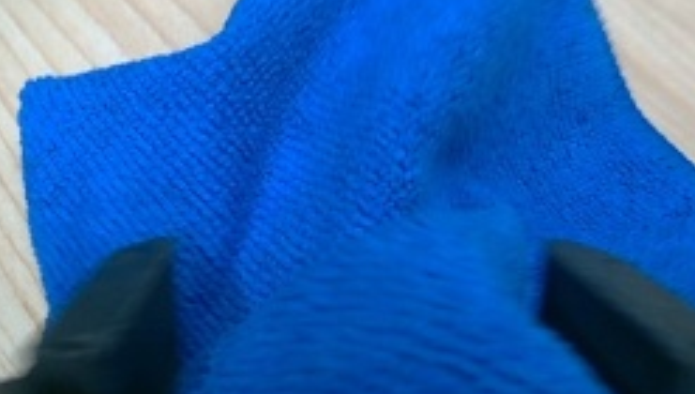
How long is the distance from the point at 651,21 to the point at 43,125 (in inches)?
6.26

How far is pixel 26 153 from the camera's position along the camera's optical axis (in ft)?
0.402

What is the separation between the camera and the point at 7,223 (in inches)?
5.31

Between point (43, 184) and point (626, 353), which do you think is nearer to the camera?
point (626, 353)

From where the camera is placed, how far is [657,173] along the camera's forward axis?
131 millimetres

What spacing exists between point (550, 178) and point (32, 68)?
0.132 m

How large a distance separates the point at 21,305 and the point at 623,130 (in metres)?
0.135

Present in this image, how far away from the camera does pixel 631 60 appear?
169 millimetres

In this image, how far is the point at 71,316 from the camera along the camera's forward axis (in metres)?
0.071

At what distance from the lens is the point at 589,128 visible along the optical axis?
13.8 cm

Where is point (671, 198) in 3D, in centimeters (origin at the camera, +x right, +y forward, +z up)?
(6.4, 12.7, -0.1)

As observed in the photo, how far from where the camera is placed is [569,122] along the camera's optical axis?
138 millimetres

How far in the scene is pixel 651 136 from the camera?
138mm

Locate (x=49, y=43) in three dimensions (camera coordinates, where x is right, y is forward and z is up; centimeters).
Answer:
(-8.2, 16.4, 4.2)

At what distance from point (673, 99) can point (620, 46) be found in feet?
0.067

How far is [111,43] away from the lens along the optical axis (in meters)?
0.165

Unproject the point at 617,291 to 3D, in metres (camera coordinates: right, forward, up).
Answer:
(0.034, 0.080, -0.012)

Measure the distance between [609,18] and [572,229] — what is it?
82 millimetres

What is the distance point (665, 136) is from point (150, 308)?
5.19 inches
